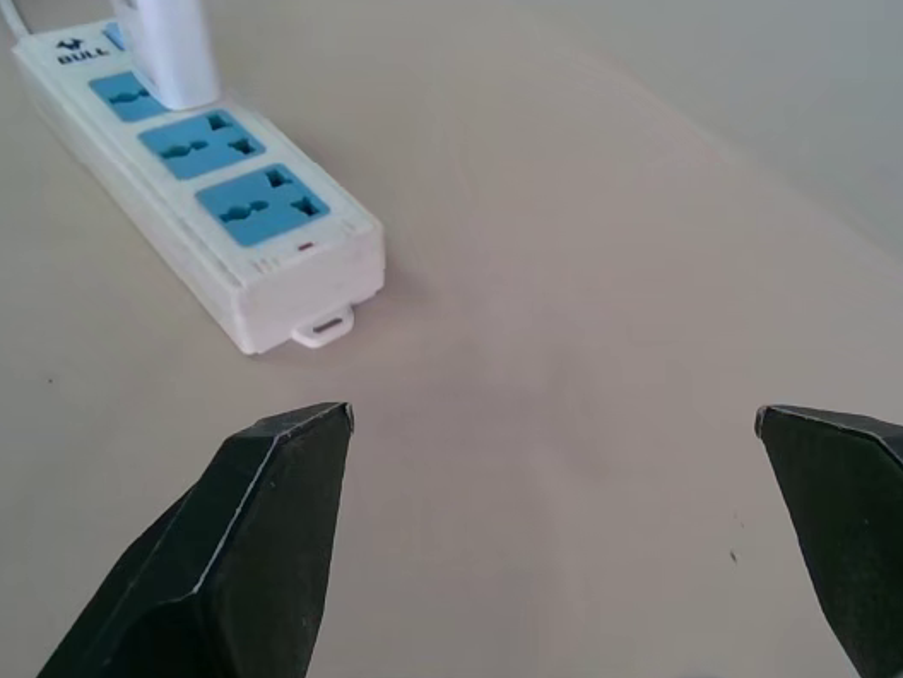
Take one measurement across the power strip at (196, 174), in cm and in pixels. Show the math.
True span ≈ 5.9 cm
Edge pixels: (137, 225), (262, 119)
Span in pixels = √((262 - 137)² + (225 - 119)²) = 164 px
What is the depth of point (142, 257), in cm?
24.0
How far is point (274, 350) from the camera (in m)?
0.22
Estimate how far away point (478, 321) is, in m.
0.24
